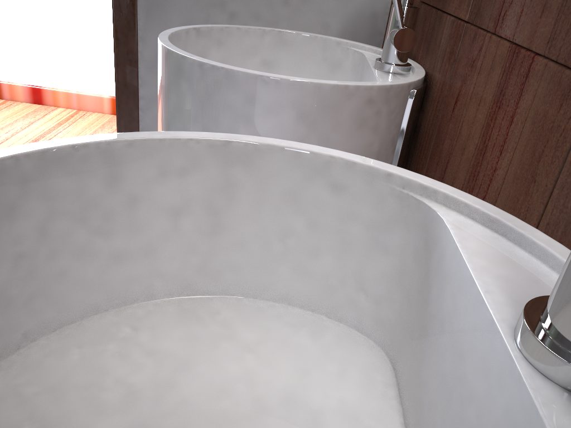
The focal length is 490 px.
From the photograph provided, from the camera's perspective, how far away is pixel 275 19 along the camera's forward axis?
3.94 feet

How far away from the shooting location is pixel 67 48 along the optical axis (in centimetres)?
282

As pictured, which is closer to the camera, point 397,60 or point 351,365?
point 351,365

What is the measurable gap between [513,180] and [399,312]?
150 millimetres

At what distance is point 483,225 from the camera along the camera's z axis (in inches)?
13.1

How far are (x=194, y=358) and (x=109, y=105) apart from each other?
2832 mm

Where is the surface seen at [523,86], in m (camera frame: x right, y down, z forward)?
(0.20, -0.11, 0.43)

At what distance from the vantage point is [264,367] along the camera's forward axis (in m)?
0.39

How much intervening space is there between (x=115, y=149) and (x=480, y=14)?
43 cm

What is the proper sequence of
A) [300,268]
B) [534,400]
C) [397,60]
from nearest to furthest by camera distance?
1. [534,400]
2. [300,268]
3. [397,60]

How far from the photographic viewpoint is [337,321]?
45cm

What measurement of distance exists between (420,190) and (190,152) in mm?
177

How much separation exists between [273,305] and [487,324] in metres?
0.24

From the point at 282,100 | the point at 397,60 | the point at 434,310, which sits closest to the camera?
the point at 434,310

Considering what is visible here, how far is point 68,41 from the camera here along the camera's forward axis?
2801 millimetres

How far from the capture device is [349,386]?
0.38 metres

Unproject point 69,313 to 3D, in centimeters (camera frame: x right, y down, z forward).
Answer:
(-17, 8, 40)

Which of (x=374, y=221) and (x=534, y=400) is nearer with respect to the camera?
(x=534, y=400)

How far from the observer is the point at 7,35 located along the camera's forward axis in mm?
2803

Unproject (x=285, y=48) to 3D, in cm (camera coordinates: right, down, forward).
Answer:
(0, -32, 96)

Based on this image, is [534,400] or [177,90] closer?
[534,400]

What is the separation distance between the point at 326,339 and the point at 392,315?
62 mm

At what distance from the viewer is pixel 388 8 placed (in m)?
1.17
